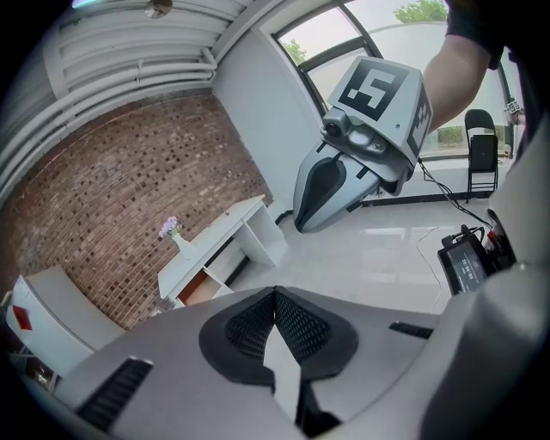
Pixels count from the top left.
Query: Relative to pixel column 333, row 270, how far back does pixel column 220, row 171 sit in centimeters?
Result: 51.8 cm.
Query: Relative to pixel column 183, row 253, how far back does pixel column 183, row 119 sit in centimeters?
Result: 36.2 cm.
Query: Relative to pixel column 215, row 271, how far back does pixel column 236, row 155 sit in centimeters?
Result: 38.8 cm.
Query: Please tell me the depth of pixel column 242, row 216 as seen from the camera. Measure in centimeters.
Result: 116.4 cm.
Query: In the actual world, pixel column 242, row 216 is how far from pixel column 215, row 271 in centimeters?
Result: 79.8 cm.
Query: What is the distance between pixel column 183, row 253 and pixel column 333, row 270, measured point to point in centimeters?
Result: 124.9 cm.
Query: Could you tell me how far apart pixel column 183, row 119 and pixel column 236, row 155 really are in centimeters?
Result: 89.0 cm.
